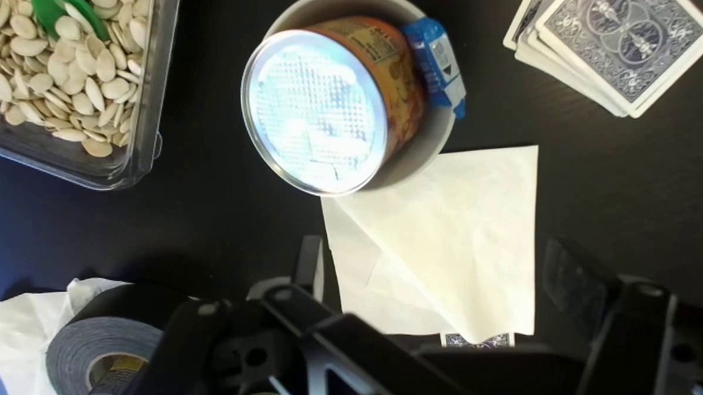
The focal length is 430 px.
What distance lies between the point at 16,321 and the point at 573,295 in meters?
0.492

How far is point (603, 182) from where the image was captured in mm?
310

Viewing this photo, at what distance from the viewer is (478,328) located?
36.9cm

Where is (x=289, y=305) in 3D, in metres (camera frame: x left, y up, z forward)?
(0.016, -0.028, 0.111)

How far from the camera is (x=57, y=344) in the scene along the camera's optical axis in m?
0.369

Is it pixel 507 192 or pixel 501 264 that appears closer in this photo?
pixel 507 192

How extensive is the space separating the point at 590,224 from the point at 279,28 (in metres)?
0.262

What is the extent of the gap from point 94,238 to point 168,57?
21.3 centimetres

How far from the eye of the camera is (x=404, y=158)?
26.2cm

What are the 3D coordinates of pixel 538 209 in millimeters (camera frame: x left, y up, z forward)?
(-141, -9, 324)

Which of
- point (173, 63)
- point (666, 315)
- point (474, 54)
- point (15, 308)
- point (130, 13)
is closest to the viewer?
point (666, 315)

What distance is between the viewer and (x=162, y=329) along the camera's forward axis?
35.0cm

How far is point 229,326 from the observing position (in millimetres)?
104

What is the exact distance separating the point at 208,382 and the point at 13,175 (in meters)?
0.380

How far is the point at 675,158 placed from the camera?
0.298 metres

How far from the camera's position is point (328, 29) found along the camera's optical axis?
20.0cm

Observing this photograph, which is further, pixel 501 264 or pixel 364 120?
pixel 501 264

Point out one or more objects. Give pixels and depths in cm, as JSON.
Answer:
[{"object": "small blue packet", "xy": [438, 60], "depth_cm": 20.4}]
